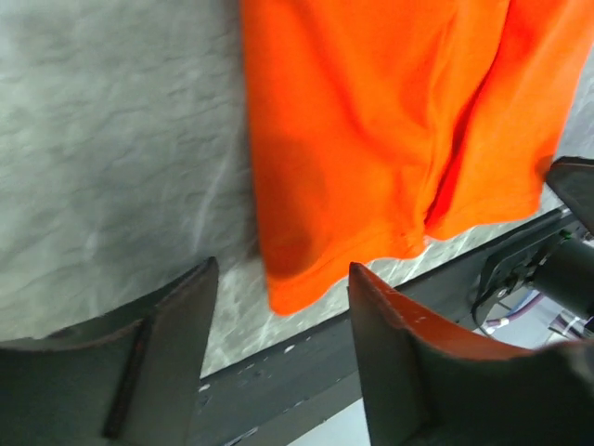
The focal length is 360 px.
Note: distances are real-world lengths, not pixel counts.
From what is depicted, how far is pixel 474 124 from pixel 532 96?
0.153 ft

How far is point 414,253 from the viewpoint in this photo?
19.5 centimetres

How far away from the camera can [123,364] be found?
7.0cm

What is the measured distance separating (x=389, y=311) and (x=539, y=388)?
0.055m

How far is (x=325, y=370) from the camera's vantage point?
0.820 feet

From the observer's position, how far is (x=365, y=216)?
0.556 feet

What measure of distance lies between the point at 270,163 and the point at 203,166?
0.024 metres

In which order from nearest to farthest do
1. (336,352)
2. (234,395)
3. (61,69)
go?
(61,69)
(234,395)
(336,352)

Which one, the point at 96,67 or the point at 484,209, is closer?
the point at 96,67

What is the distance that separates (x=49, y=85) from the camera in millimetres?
91

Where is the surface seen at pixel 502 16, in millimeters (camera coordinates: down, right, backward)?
(-90, 90, -155)

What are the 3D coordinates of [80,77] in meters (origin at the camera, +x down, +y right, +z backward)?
(-0.039, -0.056, -0.094)

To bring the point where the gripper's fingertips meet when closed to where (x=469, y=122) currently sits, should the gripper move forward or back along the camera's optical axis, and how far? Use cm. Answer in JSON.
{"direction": "forward", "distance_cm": 2.7}

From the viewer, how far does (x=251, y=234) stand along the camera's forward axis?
15.4 centimetres

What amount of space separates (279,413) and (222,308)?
12.2cm

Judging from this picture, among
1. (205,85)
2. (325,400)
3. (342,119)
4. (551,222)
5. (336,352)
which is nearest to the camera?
(205,85)

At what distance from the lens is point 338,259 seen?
0.571 ft

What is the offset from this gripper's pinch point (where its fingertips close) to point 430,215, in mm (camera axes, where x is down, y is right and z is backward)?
(-23, 80, -49)

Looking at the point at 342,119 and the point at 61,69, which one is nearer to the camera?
the point at 61,69

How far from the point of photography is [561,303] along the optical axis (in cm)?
33.9

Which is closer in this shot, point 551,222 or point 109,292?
point 109,292

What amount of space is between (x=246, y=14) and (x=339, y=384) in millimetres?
251

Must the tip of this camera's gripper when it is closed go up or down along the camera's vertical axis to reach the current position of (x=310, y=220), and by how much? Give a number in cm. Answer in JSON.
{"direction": "up", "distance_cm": 2.0}

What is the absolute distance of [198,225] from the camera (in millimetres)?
137

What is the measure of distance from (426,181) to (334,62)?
0.272 feet

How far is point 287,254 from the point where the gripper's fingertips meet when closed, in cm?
0.7

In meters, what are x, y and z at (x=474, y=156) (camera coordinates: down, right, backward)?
(-0.035, 0.092, -0.185)
